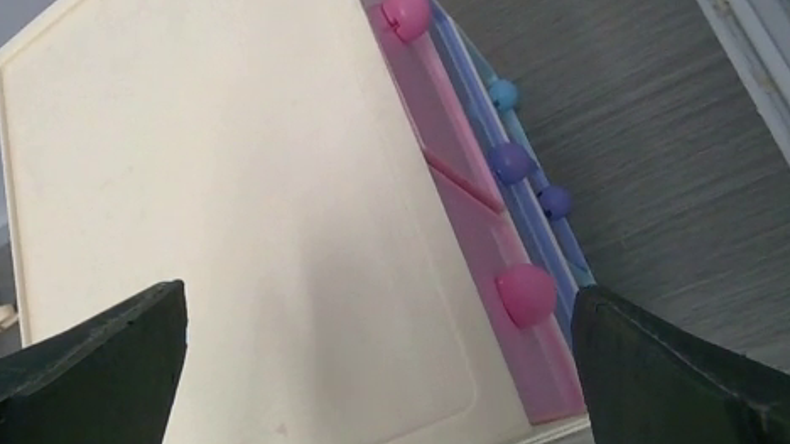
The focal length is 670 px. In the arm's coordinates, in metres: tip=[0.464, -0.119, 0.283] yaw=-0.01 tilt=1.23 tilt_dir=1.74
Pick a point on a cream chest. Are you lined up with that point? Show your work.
Cream chest: at (228, 227)
Where the gripper would land if lowered vertically: (421, 313)
Offset right in the picture: about -0.066 m
Offset up in the picture: about 0.031 m
Picture right, in the arm's axes = (cos(yaw), sin(yaw)) = (cos(-0.01), sin(-0.01)) = (1.000, -0.010)
Picture up, in the arm's axes = (-sin(yaw), cos(yaw)) = (0.010, 1.000)
Move = offset right * picture right + offset up * picture up = -0.066 * (1.000, -0.010) + 0.031 * (0.010, 1.000) = (-0.066, 0.032) m
Goal = tip + move = (0.464, -0.119) + (-0.066, 0.032) = (0.398, -0.087) m
Distance to move = sqrt((-0.066)^2 + 0.032^2) = 0.073 m
Lined up (within 0.02 m)? 0.073 >= 0.02, so no
